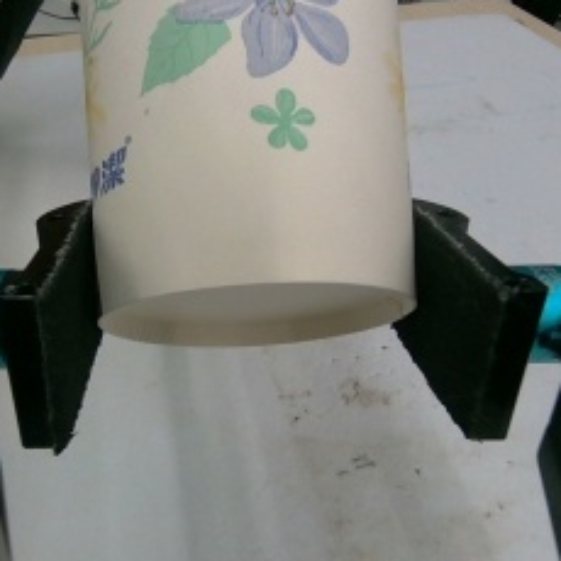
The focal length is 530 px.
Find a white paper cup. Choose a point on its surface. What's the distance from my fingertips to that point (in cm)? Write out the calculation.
Where the fingertips would meet: pixel (246, 298), depth ≈ 11.2 cm
White paper cup: pixel (252, 208), depth ≈ 7.4 cm
Ahead = object depth − fingertip depth = 7.4 − 11.2 = -3.8 cm
Right of the fingertips ≈ -0.2 cm
Down from the fingertips ≈ -1.5 cm
Straight-line distance = √(ahead² + right² + down²) = √((-3.8)² + (-0.2)² + (-1.5)²) = 4.1 cm
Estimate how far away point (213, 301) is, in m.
0.084
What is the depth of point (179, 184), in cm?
7.5
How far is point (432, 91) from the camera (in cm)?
42.3
